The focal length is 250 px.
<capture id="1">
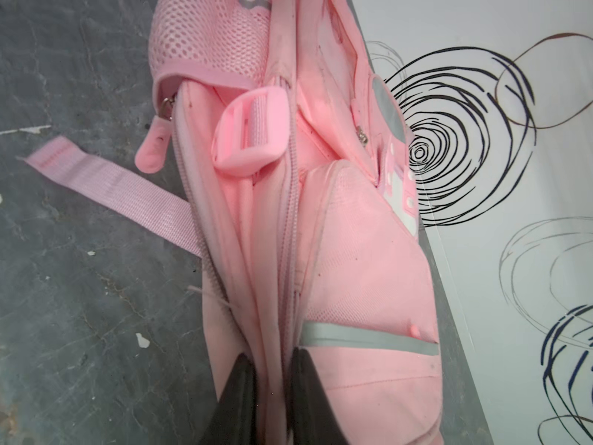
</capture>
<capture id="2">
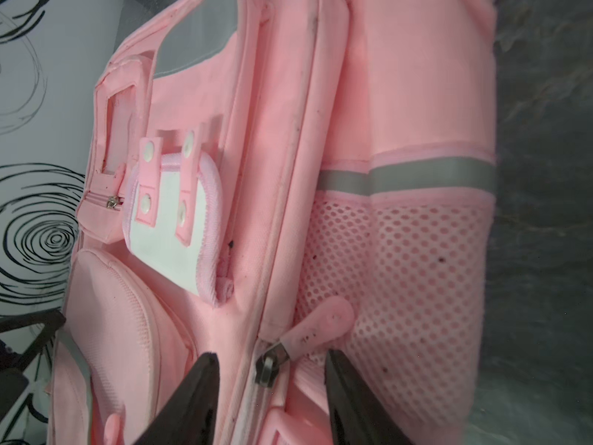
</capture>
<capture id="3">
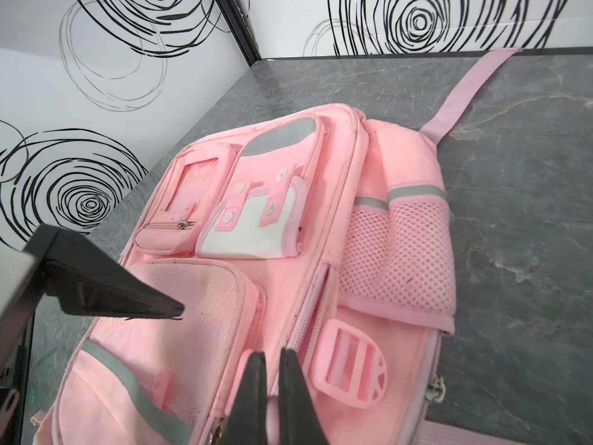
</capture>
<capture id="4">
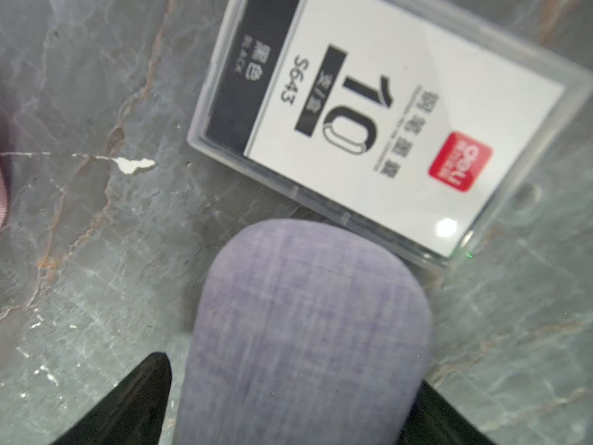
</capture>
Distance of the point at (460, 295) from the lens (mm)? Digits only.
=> 91
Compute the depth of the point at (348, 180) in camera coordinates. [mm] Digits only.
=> 74
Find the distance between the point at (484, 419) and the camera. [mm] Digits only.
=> 104
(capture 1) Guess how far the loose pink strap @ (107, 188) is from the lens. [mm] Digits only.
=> 163
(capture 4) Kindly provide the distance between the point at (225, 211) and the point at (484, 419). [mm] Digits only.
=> 123
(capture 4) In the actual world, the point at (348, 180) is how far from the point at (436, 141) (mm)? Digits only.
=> 24
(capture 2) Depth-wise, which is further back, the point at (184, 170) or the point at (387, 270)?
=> point at (184, 170)
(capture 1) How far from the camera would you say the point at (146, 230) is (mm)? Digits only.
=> 175
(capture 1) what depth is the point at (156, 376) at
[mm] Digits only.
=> 162
